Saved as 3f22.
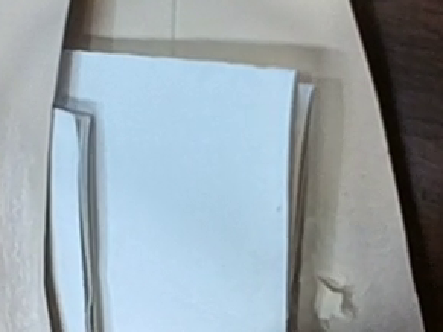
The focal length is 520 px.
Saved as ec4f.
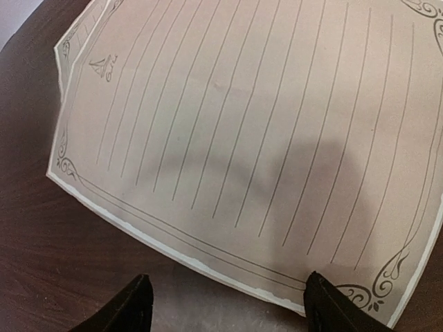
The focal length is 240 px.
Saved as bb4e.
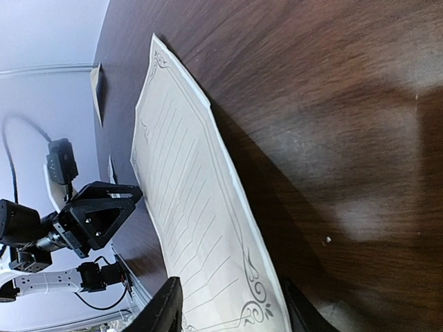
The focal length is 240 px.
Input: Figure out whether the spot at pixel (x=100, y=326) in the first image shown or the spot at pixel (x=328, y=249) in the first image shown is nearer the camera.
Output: The spot at pixel (x=328, y=249) in the first image shown.
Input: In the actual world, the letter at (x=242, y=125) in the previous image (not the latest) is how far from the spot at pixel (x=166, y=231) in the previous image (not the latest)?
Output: About 6.8 centimetres.
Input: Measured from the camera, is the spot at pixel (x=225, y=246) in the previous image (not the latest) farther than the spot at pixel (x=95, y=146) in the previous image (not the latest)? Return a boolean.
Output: False
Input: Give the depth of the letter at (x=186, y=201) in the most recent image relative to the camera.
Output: About 17.9 centimetres.
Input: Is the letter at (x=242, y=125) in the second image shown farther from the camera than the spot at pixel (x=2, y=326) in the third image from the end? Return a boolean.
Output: False
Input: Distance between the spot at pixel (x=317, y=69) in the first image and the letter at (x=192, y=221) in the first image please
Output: About 3.7 centimetres.
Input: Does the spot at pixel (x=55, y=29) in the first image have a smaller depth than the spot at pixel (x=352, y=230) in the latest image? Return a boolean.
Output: False
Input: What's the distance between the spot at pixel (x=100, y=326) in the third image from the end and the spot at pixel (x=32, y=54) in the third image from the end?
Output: About 6.7 centimetres.
